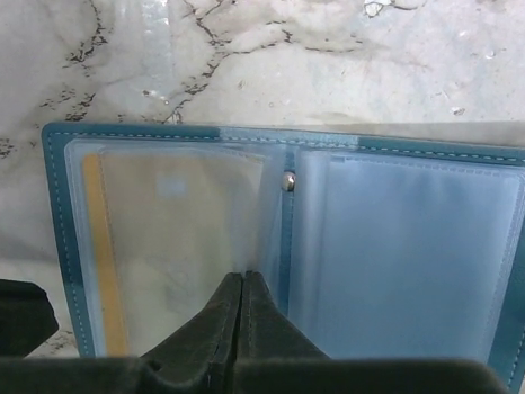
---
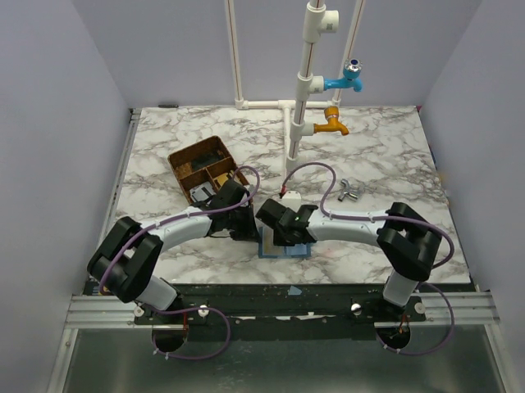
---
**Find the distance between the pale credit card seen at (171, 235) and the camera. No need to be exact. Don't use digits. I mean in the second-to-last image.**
One hundred forty-seven millimetres.

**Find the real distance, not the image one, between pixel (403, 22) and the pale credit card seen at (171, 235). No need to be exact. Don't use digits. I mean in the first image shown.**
Ninety-five millimetres.

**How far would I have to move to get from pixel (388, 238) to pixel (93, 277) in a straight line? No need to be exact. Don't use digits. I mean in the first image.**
One hundred two millimetres.

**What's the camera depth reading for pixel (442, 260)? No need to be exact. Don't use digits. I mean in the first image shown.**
One hundred thirty-six millimetres.

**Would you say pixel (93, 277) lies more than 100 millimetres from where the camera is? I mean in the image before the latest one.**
Yep.

